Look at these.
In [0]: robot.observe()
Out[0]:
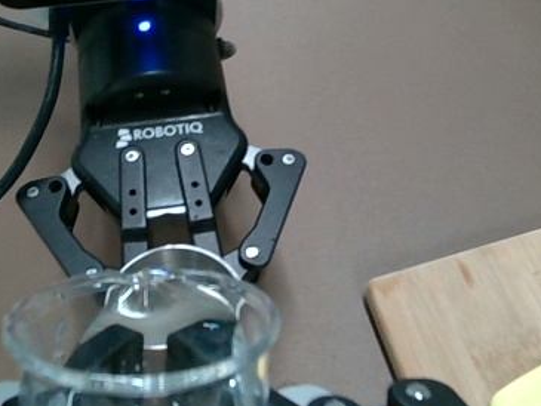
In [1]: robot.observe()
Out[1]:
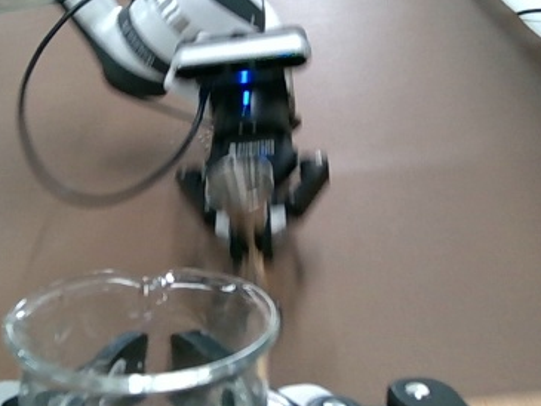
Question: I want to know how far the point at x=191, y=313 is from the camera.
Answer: 160 millimeters

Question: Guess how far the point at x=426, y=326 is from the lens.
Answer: 483 millimeters

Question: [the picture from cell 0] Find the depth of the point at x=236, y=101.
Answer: 410 millimeters

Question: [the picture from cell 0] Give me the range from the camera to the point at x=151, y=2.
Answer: 232 millimeters

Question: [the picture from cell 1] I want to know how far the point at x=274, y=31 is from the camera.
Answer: 450 millimeters

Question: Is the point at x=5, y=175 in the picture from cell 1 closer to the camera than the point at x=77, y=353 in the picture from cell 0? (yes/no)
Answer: No

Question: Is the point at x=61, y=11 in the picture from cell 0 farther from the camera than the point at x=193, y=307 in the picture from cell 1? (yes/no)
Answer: Yes

